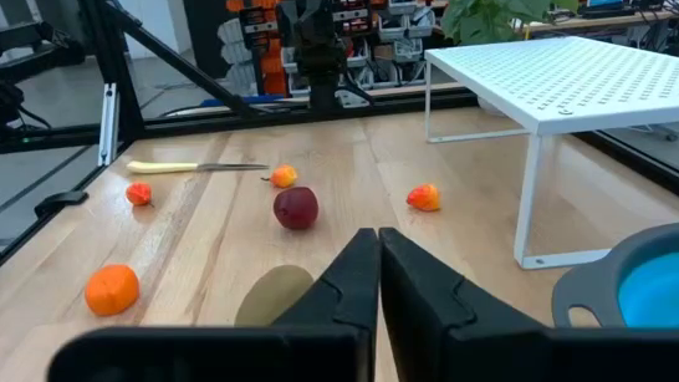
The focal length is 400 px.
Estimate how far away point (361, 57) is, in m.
2.396
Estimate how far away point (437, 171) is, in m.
0.529
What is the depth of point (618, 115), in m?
0.281
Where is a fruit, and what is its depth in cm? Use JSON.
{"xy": [296, 208], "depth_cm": 41.2}
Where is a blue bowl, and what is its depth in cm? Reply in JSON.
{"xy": [658, 285], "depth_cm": 23.9}
